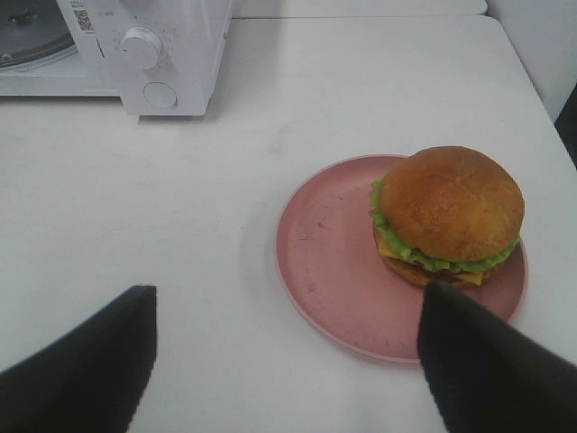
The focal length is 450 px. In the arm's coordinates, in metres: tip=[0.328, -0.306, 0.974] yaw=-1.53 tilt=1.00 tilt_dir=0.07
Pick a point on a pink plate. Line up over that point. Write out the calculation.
Pink plate: at (329, 262)
Where the gripper would land: below the image
Error right in the image ~ 0.034 m
Error up in the image ~ 0.146 m
Image right, in the arm's axes = (cos(yaw), sin(yaw)) = (cos(-1.53), sin(-1.53)) = (0.041, -0.999)
Image up, in the arm's axes = (-sin(yaw), cos(yaw)) = (0.999, 0.041)
Move = error right * image right + error up * image up = 0.034 * (0.041, -0.999) + 0.146 * (0.999, 0.041) = (0.147, -0.028) m
New position = tip + move = (0.328, -0.306) + (0.147, -0.028) = (0.475, -0.334) m
Distance to move = sqrt(0.147**2 + (-0.028)**2) = 0.150 m
Lined up before the move (within 0.02 m)? 0.150 >= 0.02, so no
